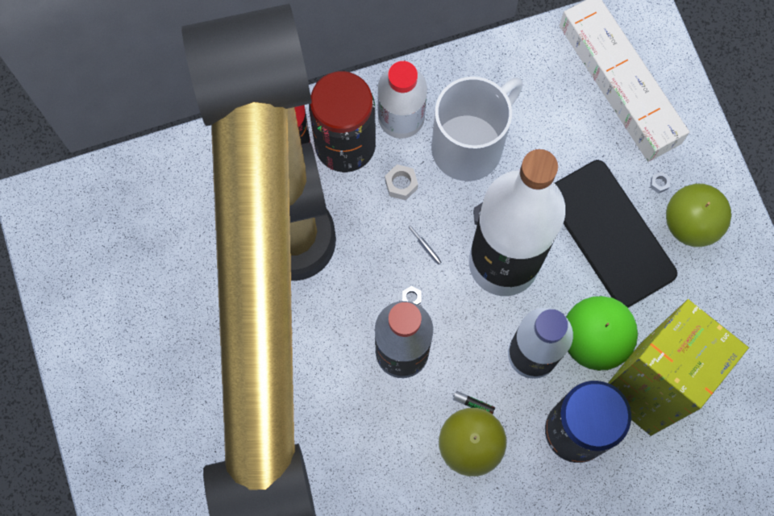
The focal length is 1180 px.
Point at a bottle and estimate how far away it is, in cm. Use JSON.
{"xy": [403, 339], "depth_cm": 109.3}
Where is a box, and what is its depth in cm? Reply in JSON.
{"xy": [623, 78], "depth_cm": 127.7}
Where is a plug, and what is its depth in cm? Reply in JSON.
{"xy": [426, 247], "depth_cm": 125.7}
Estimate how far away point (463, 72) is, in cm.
131.9
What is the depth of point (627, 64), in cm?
128.1
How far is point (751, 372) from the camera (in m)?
1.23
